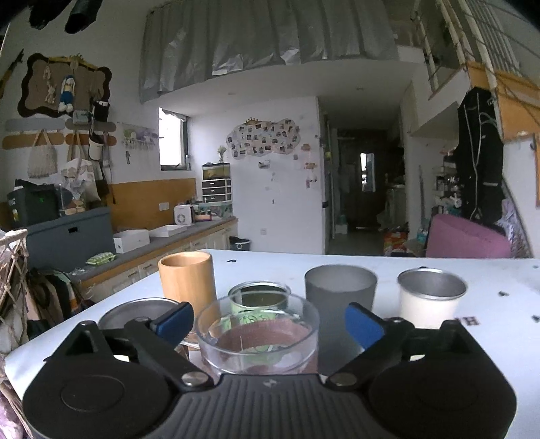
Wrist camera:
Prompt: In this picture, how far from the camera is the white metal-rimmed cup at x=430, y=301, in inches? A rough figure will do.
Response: That's 8 inches.

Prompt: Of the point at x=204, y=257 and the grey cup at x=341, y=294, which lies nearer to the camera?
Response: The grey cup at x=341, y=294 is closer.

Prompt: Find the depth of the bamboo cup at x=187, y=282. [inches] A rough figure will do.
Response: Approximately 11 inches.

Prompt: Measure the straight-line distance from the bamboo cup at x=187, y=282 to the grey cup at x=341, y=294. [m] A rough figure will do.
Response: Estimated: 0.16 meters.

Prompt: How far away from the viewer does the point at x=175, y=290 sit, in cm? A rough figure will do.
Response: Approximately 27 centimeters.

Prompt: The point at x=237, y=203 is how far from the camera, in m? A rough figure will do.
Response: Close to 3.03 meters.

